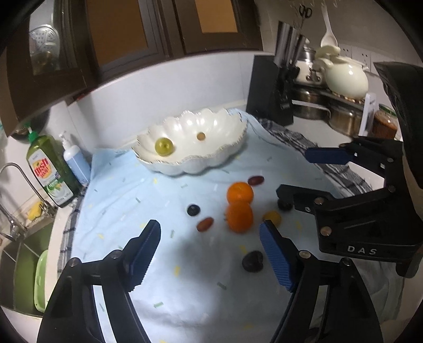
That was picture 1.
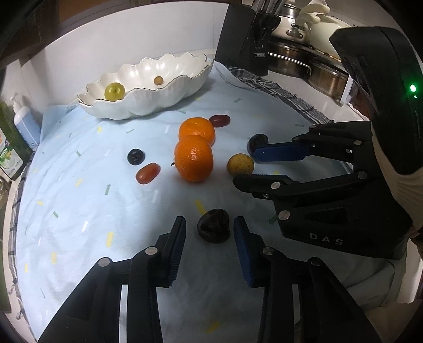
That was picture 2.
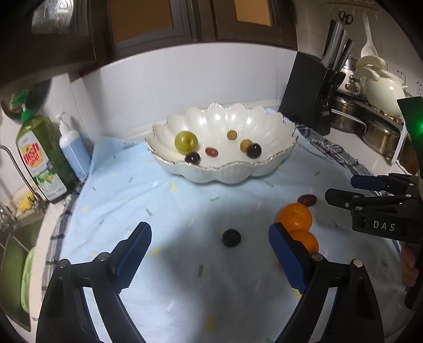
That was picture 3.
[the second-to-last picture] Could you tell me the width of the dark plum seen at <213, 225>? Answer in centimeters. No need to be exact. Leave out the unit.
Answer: 3
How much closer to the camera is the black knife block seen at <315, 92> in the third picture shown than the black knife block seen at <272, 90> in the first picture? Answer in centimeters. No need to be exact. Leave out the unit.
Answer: 9
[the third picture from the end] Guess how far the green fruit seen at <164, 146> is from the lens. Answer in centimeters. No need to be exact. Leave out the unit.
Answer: 39
